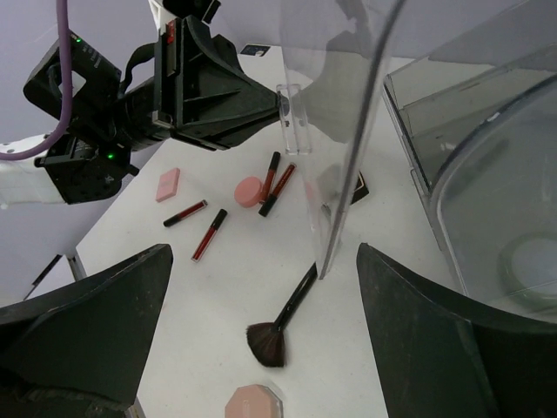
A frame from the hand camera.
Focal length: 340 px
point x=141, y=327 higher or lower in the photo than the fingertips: lower
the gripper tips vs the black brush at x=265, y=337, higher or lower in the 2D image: higher
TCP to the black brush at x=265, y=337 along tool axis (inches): 2.9
